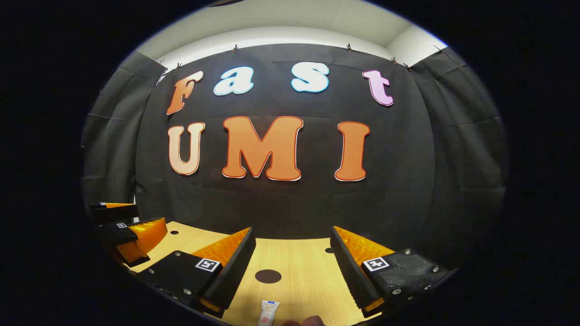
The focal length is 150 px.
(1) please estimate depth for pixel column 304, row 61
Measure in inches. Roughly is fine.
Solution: 23 in
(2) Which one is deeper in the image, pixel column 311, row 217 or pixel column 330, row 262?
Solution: Pixel column 311, row 217
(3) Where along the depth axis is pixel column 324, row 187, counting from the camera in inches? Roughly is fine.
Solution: 25 in
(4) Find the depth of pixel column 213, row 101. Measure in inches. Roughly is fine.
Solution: 24 in
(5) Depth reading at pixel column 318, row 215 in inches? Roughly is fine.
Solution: 26 in
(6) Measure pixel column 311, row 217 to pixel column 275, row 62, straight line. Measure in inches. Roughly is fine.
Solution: 37 in
